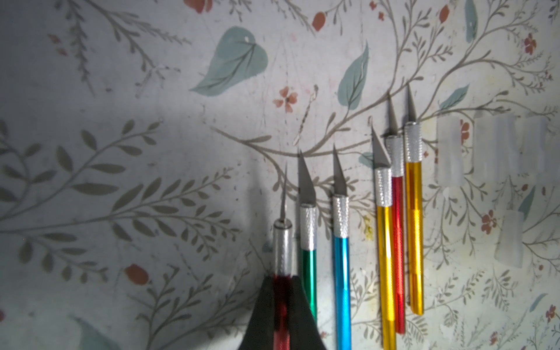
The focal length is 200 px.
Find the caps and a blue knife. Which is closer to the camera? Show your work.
Caps: at (449, 151), depth ≈ 12.3 cm
Blue knife: at (341, 273), depth ≈ 10.3 cm
Compare the depths: 10.3 < 12.3
Closer: blue knife
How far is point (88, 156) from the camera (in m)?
0.069
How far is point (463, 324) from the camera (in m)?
0.154
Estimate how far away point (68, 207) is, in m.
0.069
